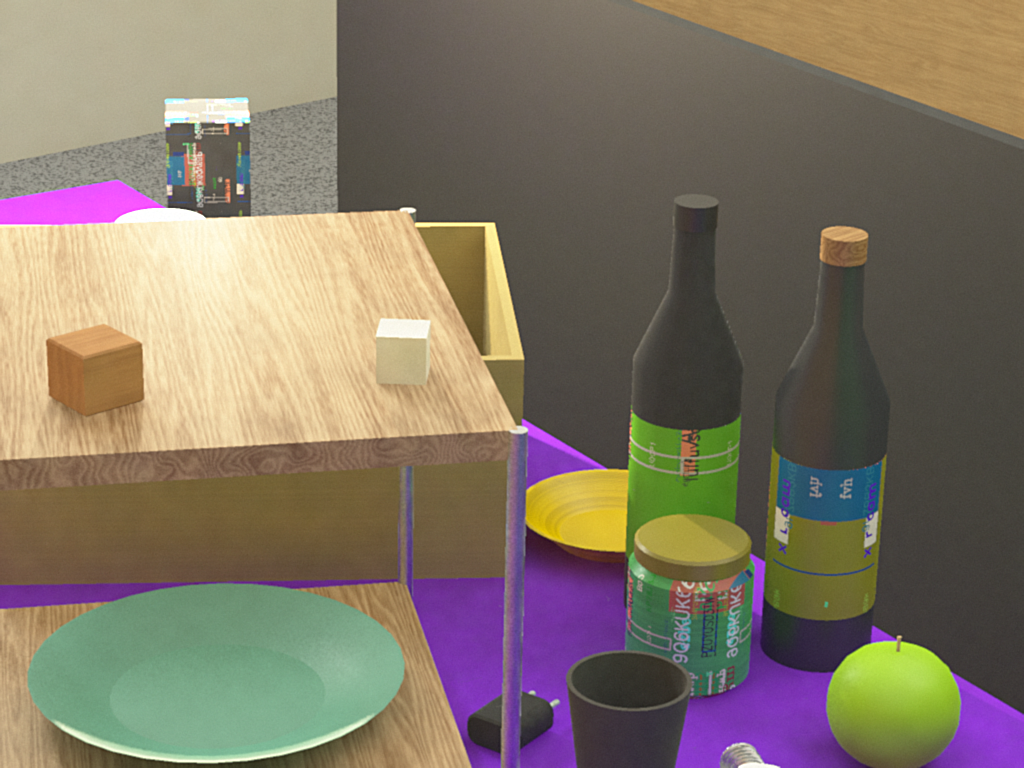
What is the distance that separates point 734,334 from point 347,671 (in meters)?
0.763

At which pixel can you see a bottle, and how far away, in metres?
(827,477), 1.727 metres

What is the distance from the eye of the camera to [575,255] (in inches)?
100.81

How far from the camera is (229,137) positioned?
7.480 feet

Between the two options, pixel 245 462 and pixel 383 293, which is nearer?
pixel 245 462

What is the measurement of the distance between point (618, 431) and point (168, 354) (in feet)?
3.606

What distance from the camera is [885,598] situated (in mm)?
2265

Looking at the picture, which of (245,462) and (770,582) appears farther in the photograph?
(770,582)

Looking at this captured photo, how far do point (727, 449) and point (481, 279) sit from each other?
0.393 metres

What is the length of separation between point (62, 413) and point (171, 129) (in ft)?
2.905

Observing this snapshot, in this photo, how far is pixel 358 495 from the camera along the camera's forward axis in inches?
73.73

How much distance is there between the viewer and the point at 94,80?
5.407 m

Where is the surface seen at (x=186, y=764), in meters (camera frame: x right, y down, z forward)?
(-0.200, 0.234, 1.618)

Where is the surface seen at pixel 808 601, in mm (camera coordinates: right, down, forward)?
(199, 146, 1763)

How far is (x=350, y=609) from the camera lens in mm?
1763

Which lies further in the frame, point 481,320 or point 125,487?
point 481,320

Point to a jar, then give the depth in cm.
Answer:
(693, 598), 170.9 cm

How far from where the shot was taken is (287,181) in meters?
5.252

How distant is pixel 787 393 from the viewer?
1731 mm
